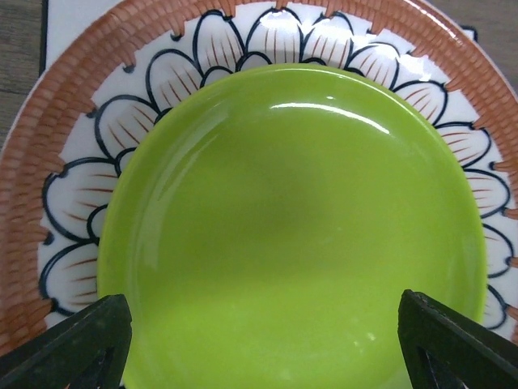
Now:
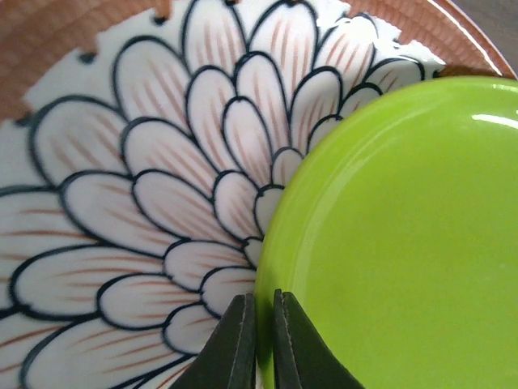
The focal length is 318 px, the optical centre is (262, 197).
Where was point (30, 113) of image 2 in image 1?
[95, 107]
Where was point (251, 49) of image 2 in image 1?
[248, 50]
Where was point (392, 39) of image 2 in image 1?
[366, 30]
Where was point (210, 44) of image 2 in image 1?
[216, 50]
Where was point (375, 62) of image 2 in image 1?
[353, 51]
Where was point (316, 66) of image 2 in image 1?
[303, 58]
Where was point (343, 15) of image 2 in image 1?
[321, 16]
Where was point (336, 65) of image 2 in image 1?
[320, 56]
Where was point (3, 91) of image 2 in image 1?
[80, 94]
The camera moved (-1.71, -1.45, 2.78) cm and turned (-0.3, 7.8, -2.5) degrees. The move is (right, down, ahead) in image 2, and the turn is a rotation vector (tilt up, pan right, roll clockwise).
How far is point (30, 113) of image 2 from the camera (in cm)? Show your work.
Match in image 1: (95, 107)
Lens distortion: small
Without the rotation = (95, 107) rotated by (0.3, -7.8, 2.5) degrees = (39, 88)
Parallax in y = 88 - 113 = -25 px
Pixels from centre = 88 - 197 = -109 px
Depth = (focal length * move down - pixels from centre * move ahead) / parallax = (318 * (-1.45) - (-109) * 2.78) / (-25) = (-461.1 - (-303.02)) / (-25) = -158.08 / (-25) = 6.3 cm
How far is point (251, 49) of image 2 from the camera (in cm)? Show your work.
Match in image 1: (248, 50)
Lens distortion: small
Without the rotation = (248, 50) rotated by (0.3, -7.8, 2.5) degrees = (211, 44)
Parallax in x = 211 - 251 = -40 px
Pixels from centre = 211 - 262 = -51 px
Depth = (focal length * move right - pixels from centre * move ahead) / parallax = (318 * (-1.71) - (-51) * 2.78) / (-40) = (-543.78 - (-141.78)) / (-40) = -402 / (-40) = 10.1 cm
